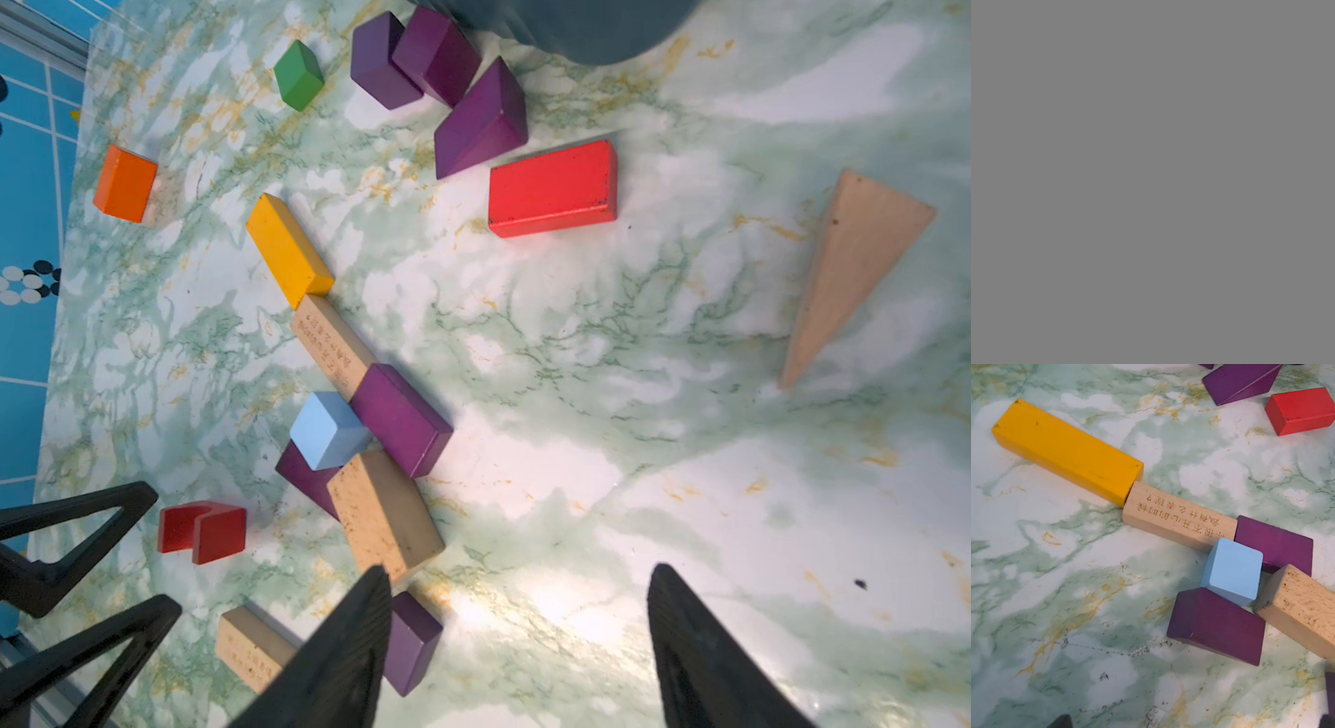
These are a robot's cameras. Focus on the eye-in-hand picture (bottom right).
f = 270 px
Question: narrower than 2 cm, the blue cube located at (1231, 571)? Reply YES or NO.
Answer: NO

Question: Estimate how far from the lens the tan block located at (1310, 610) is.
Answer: 16.7 cm

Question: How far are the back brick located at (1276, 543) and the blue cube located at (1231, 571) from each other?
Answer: 5.2 cm

